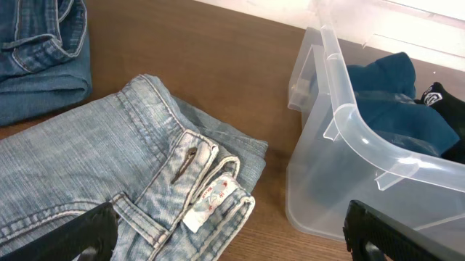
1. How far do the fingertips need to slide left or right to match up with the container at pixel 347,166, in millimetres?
right: 73 millimetres
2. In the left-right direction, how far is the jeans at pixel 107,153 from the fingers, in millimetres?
left: 102 millimetres
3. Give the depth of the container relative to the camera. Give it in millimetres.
roughly 148 millimetres
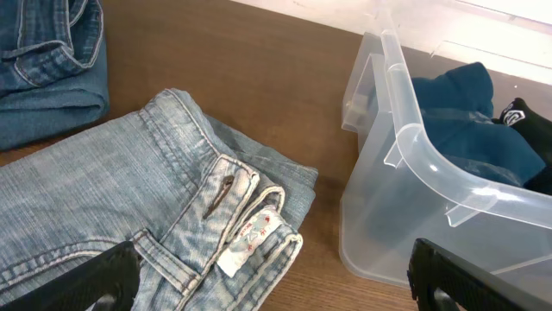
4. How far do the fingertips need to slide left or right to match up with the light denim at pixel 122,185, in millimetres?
left: 105 millimetres
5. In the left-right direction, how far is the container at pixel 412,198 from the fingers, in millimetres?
right: 73 millimetres
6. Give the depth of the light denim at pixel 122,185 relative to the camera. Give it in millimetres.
roughly 190 millimetres
